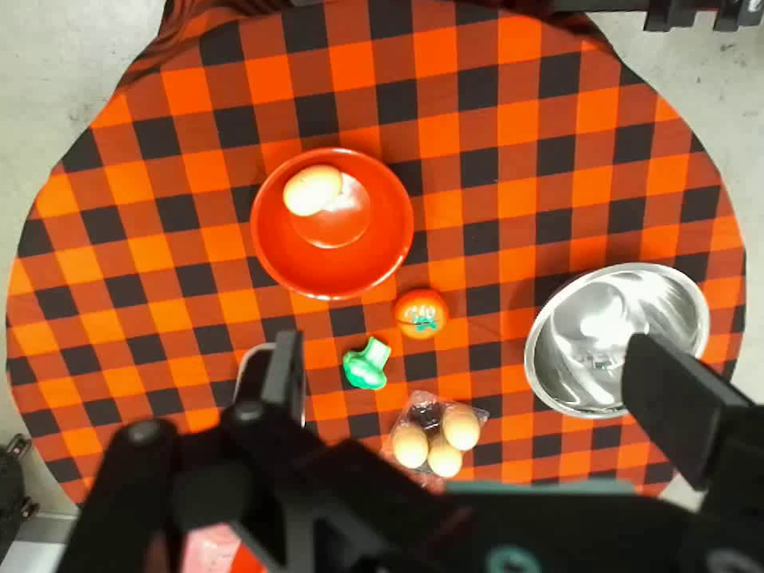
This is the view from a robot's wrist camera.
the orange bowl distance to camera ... 0.651 metres
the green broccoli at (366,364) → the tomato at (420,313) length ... 0.094 metres
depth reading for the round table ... 0.647 metres
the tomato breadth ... 0.060 metres
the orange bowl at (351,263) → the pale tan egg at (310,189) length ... 0.108 metres
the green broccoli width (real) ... 0.051 metres
